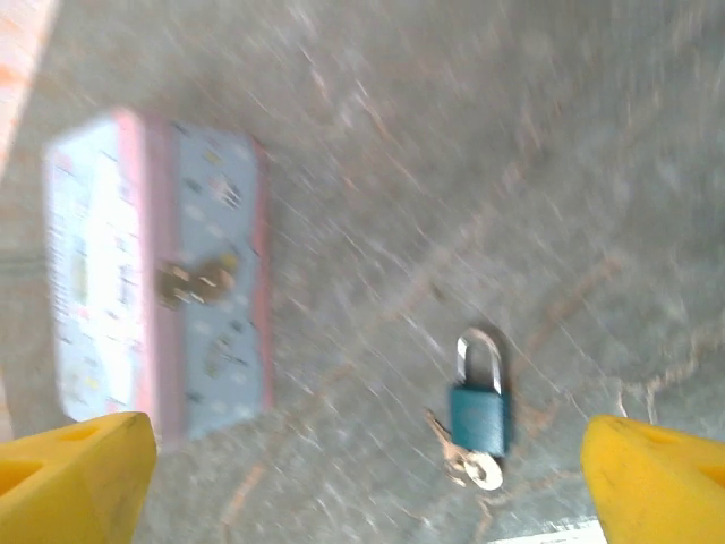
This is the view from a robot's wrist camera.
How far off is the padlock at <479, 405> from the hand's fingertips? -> Roughly 9.7 cm
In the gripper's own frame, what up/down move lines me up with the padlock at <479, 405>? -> Down 5.5 cm
